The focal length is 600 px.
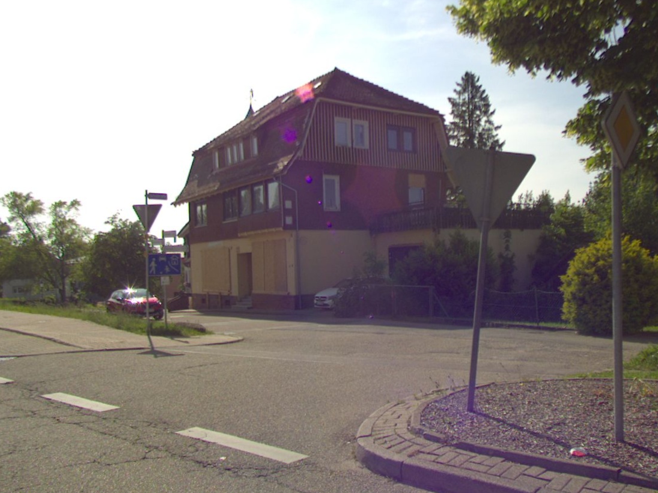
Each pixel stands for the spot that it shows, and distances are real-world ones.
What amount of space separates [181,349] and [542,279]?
24132 mm

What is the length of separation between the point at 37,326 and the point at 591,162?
16.5m

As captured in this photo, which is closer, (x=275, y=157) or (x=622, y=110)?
(x=622, y=110)

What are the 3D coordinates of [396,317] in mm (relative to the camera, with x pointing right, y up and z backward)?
(2480, -2492, -21598)

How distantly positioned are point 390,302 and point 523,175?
63.8 ft

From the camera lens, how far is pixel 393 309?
21715mm

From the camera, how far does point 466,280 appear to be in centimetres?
2517

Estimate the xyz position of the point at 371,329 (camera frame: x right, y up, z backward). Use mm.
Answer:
(1381, -2654, -19402)

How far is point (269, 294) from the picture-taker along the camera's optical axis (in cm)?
3174

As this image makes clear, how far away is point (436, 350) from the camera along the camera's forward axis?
1304 cm

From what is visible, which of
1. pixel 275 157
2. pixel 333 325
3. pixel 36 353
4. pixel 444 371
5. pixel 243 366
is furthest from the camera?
pixel 275 157

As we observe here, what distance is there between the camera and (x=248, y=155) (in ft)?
112

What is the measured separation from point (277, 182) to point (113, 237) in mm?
27274

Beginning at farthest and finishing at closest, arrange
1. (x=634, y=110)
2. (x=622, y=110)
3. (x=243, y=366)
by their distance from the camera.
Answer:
(x=243, y=366)
(x=622, y=110)
(x=634, y=110)

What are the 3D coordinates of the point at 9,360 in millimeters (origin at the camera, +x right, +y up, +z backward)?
(-6330, -2200, -12002)

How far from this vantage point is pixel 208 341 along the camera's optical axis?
1646cm

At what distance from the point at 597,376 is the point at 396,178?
992 inches

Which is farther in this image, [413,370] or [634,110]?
[413,370]

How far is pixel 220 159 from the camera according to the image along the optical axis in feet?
123

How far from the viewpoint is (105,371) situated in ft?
33.3

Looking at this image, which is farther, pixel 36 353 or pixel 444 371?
pixel 36 353

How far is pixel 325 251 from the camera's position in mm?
30747

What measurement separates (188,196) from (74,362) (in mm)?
29516
